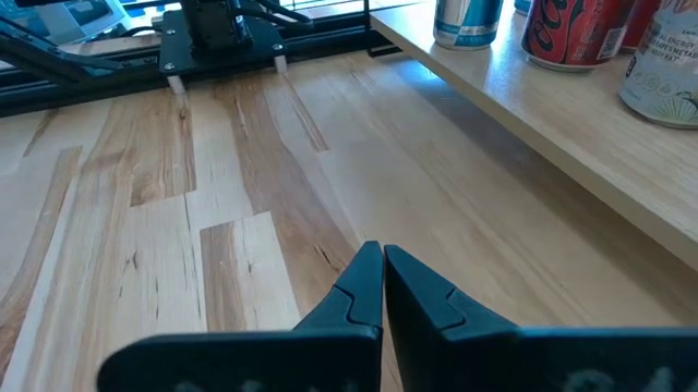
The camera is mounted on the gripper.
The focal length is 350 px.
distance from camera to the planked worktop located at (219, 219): 22.5 centimeters
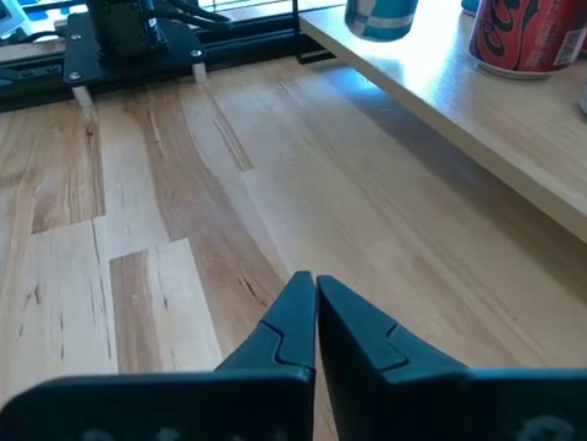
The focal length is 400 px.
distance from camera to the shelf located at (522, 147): 20.6 centimeters
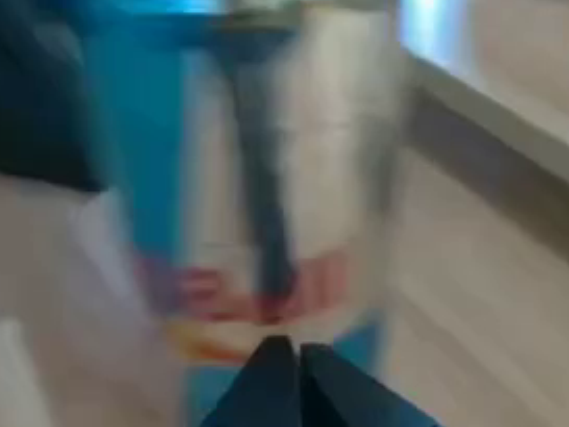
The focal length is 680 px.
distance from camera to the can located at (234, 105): 9.9 centimeters
